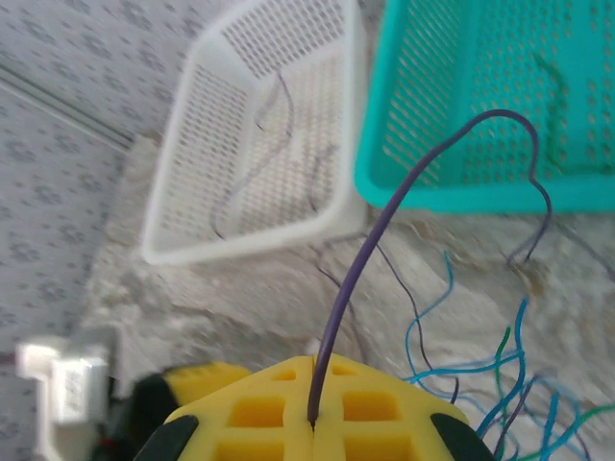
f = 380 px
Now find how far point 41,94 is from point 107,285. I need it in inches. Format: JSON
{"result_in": 15.6}

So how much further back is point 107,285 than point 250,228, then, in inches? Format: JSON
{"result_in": 6.8}

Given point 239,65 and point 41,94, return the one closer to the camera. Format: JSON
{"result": "point 239,65"}

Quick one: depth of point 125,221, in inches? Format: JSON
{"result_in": 27.0}

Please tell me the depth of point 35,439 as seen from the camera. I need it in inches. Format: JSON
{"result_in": 25.6}

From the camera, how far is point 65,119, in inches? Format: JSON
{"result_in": 29.7}

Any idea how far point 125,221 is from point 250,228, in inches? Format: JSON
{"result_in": 13.5}

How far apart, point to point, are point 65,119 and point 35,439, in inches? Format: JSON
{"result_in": 23.6}

